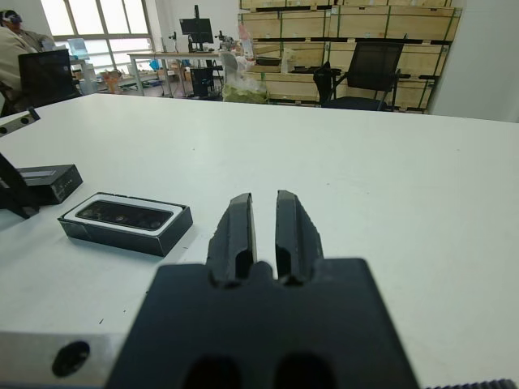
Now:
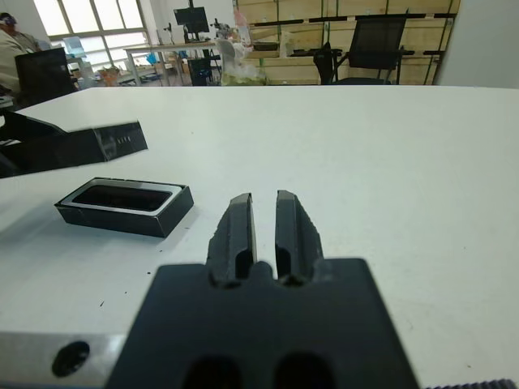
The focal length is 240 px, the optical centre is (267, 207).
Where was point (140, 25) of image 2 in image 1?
[145, 31]
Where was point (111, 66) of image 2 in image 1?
[114, 69]
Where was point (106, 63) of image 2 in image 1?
[109, 66]
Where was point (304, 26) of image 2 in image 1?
[306, 44]
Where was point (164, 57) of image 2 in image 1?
[167, 65]
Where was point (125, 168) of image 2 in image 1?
[127, 184]
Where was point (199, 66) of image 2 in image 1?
[201, 75]
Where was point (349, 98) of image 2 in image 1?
[345, 122]
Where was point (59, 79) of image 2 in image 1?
[61, 80]
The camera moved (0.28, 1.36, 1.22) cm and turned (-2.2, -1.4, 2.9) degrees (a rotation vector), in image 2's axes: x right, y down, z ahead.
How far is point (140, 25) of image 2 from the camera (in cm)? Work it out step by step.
Same point in image 1: (145, 31)
Lens distortion: small
With the camera's turn undone = (145, 31) rotated by (2.2, 1.4, -2.9) degrees = (140, 25)
Shift in x = 140 - 140 = 0 px, too small to triangulate
Estimated depth: about 407.6 cm
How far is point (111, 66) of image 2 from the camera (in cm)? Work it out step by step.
Same point in image 1: (114, 69)
Lens distortion: small
With the camera's turn undone = (114, 69) rotated by (2.2, 1.4, -2.9) degrees = (112, 67)
Shift in x = 112 - 111 = 1 px, too small to triangulate
Estimated depth: about 383.9 cm
